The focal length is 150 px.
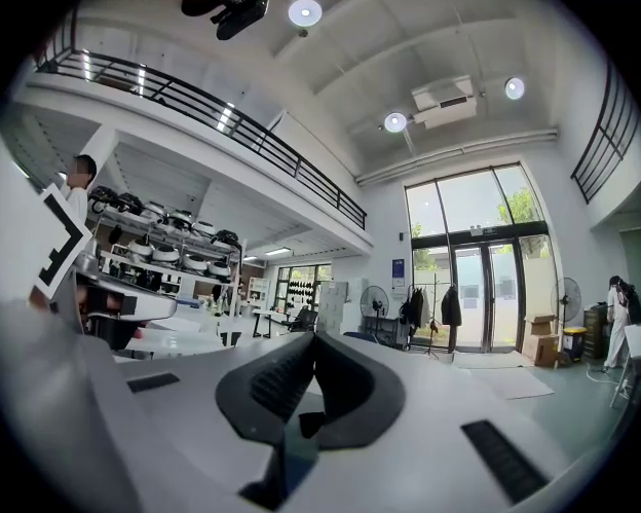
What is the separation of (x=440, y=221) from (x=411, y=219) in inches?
31.40

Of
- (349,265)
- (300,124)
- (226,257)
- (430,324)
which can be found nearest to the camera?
(226,257)

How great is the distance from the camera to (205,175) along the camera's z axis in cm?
164.2

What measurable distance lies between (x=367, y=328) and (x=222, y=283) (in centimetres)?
348.9

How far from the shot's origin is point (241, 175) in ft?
6.007

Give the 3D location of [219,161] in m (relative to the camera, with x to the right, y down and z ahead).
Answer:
(-1.292, -1.217, 1.600)

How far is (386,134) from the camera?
12.630 feet

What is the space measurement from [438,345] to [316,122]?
6411mm

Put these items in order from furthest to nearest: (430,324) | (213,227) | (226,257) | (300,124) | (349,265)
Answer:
(349,265)
(300,124)
(430,324)
(226,257)
(213,227)

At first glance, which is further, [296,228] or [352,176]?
[352,176]

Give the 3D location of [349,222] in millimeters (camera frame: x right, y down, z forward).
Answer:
(682, -791, 3540)

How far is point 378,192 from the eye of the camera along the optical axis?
15.644 ft

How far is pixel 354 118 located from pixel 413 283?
15.900 feet

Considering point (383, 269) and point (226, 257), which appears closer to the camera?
point (226, 257)

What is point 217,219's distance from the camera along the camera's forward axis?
137.07 inches

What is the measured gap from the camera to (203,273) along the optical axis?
159.7cm

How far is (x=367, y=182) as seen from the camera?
15.836 ft

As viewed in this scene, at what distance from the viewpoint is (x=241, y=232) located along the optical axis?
4291 mm

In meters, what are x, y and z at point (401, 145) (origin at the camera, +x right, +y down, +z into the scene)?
(2.619, -3.595, 4.092)

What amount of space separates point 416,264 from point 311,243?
304.3cm

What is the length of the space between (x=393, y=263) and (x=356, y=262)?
3.709 feet

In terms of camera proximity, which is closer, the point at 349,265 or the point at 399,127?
the point at 399,127

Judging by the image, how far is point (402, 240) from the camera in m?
3.935
